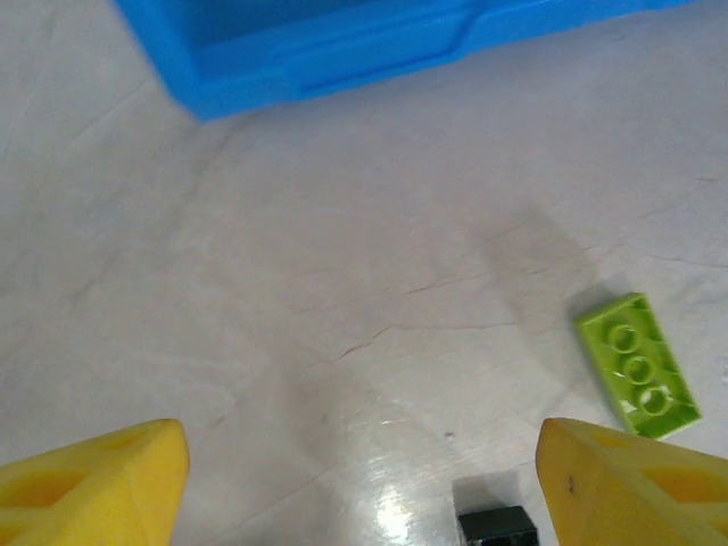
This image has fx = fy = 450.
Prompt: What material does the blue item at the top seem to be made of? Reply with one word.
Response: Plastic

Prompt: Distance from camera: which is greater, the surface at 270,89 or the surface at 463,432?
Response: The surface at 463,432 is more distant.

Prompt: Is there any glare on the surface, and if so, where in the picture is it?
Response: Yes, near the bottom centre

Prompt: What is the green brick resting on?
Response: The green brick is on a pale, marble-patterned surface.

Prompt: what is distance of the small black block at 497,527 to the camera
Report lengths in cm.
Response: It's about 19.8 cm away.

Prompt: Quick one: depth of the green studded brick at 637,366 in cm?
Response: The green studded brick at 637,366 sits about 20.4 cm away.

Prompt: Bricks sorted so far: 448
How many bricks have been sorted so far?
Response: 448 bricks

